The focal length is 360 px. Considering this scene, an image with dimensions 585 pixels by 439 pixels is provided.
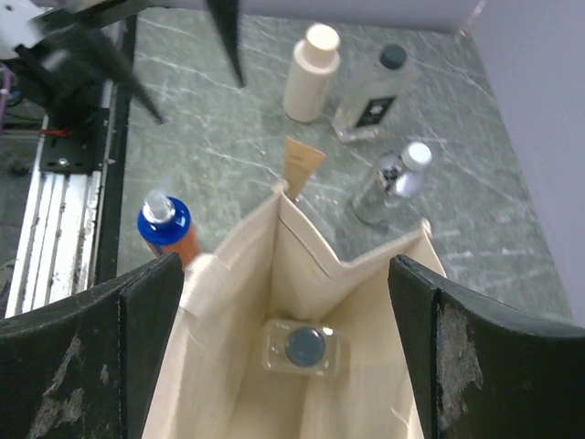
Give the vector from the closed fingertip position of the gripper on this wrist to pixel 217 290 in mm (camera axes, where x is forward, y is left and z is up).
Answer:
(95, 53, -33)

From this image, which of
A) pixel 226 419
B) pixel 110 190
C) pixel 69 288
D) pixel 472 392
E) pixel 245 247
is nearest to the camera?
pixel 472 392

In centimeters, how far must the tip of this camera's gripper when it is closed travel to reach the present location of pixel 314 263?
12.6

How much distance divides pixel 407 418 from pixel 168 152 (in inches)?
19.13

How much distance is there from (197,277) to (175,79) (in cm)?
50.1

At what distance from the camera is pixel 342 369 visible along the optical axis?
39.1cm

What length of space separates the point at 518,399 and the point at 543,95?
738mm

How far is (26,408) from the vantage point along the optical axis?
0.210 ft

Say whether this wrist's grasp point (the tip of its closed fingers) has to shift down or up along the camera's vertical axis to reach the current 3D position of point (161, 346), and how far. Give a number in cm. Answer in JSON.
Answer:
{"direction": "down", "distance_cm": 2.8}

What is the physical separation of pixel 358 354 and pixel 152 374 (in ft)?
0.947

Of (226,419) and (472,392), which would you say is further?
(226,419)

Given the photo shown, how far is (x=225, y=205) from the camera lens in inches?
21.49

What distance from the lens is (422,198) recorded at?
61.7 centimetres

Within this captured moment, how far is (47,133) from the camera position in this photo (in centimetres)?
52.6

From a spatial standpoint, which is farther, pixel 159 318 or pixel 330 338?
pixel 330 338

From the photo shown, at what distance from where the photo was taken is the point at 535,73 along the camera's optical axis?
0.652 meters

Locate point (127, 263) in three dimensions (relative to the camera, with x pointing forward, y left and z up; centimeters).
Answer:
(48.9, 23.5, -6.4)

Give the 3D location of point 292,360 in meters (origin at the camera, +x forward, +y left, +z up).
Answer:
(0.316, 0.006, -0.127)

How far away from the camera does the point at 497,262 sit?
0.597m

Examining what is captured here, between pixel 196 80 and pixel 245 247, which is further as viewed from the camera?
pixel 196 80

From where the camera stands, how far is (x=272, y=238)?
11.55 inches

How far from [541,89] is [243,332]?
2.161ft

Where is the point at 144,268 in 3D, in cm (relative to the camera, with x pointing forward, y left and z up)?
(11.9, 5.1, -1.7)

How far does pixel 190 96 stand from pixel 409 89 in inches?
16.42

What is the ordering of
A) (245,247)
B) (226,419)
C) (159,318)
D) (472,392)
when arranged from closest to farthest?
(472,392)
(159,318)
(245,247)
(226,419)

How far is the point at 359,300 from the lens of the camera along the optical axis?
36.9 centimetres

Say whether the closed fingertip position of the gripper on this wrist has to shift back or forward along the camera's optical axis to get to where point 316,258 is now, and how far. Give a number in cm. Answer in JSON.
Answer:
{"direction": "forward", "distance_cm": 11.9}
